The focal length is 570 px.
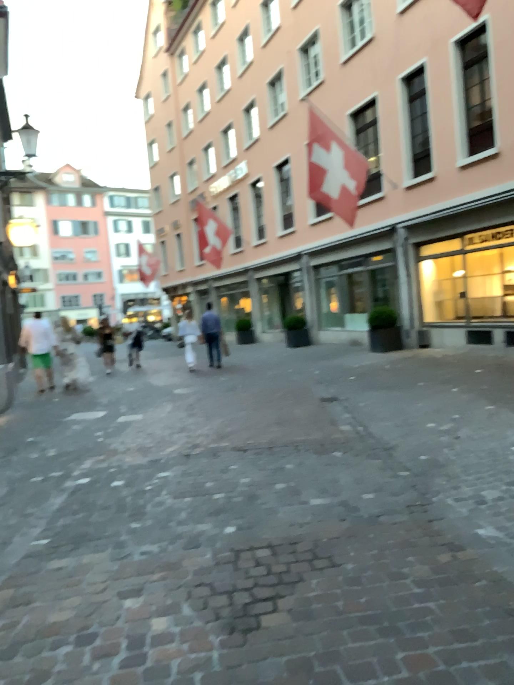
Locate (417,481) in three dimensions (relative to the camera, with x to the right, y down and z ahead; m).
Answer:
(1.15, 1.04, 4.06)

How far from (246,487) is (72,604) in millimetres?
1742

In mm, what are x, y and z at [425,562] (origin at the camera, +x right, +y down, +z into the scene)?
(830, 1110, 2803)

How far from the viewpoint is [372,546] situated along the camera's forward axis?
3031 mm

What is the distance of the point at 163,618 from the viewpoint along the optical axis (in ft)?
8.03

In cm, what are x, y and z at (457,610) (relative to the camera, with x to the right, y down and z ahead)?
(83, 113, 235)

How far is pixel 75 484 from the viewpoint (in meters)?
4.59

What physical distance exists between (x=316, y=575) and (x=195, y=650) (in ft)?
2.45

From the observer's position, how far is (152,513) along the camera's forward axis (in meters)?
3.77

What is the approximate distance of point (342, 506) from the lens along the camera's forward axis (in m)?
3.68

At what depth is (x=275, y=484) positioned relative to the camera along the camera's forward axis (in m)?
4.22

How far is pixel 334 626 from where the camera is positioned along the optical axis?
2279 mm

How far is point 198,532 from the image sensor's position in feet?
11.1

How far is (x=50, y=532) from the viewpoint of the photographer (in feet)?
11.8
